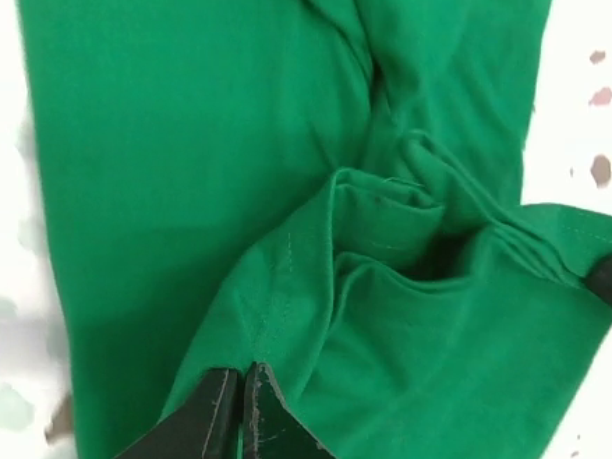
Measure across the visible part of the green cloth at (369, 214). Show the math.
True span ≈ 18.1 cm
Endpoints: (46, 214), (595, 214)
Span in pixels = 595 - 46 = 549 px
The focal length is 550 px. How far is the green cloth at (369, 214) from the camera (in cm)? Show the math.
Distance from the camera = focal length · true span / span in pixels = 550 · 18.1 / 549 = 18.1 cm
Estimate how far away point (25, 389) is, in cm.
17.6
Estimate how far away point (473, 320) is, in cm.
20.2
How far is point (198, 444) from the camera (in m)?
0.088
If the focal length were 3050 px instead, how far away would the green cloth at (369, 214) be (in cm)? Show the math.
Distance from the camera = focal length · true span / span in pixels = 3050 · 18.1 / 549 = 100.6 cm
